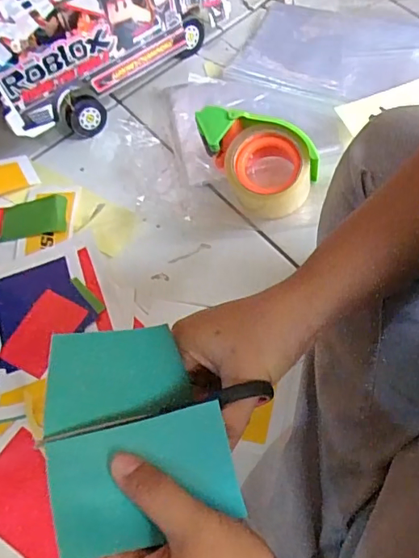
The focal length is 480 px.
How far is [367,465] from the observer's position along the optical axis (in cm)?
34.1

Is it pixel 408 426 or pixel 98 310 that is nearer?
pixel 408 426

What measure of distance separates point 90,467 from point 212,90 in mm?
547

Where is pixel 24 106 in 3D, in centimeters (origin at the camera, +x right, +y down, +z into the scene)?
(-19.2, -18.3, 59.3)

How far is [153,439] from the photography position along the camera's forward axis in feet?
0.782

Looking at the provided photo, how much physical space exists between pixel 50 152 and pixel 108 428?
1.740 ft

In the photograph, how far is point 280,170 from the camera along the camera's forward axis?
0.610 m

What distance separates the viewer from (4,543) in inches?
18.53

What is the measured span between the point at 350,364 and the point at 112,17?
48.0 centimetres

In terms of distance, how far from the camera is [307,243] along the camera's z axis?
554 mm

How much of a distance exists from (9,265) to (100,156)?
182mm

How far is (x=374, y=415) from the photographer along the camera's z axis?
0.345 m

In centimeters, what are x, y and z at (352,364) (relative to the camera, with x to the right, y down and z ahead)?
(11.2, 6.7, 35.2)

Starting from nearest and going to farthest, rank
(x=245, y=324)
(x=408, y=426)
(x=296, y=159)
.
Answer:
(x=245, y=324)
(x=408, y=426)
(x=296, y=159)

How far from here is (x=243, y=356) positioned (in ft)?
0.843

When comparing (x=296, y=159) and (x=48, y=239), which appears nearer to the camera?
(x=296, y=159)

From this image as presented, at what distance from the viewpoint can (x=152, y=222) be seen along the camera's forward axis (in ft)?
1.992

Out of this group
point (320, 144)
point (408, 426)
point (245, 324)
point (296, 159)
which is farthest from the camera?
point (320, 144)

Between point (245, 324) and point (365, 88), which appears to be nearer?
point (245, 324)

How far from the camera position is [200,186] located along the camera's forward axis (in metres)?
0.606

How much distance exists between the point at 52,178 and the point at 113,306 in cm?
20.6

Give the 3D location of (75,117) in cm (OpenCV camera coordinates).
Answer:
(-15.8, -19.6, 66.6)

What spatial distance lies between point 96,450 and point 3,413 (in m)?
0.337
